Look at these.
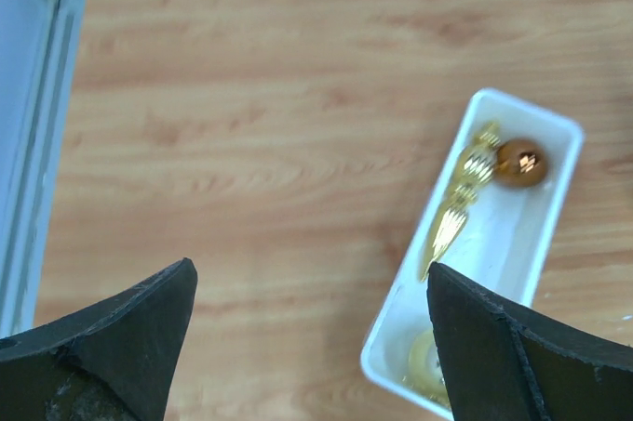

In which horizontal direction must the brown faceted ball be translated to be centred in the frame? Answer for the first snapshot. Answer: left
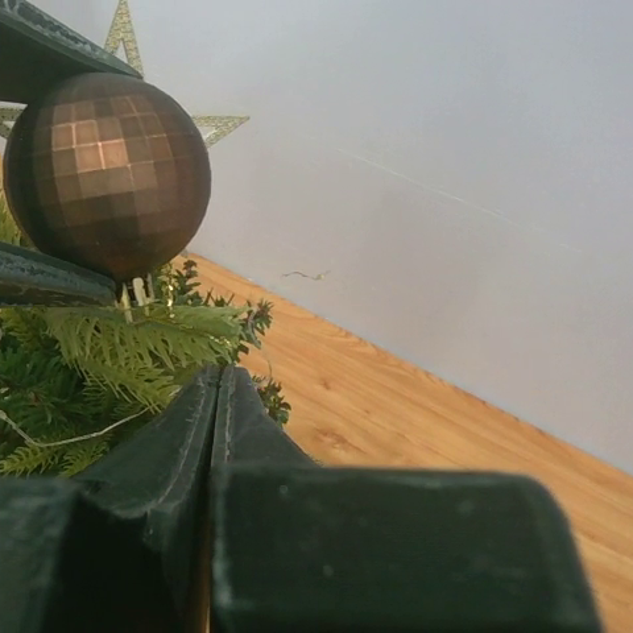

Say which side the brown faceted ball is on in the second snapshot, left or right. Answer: left
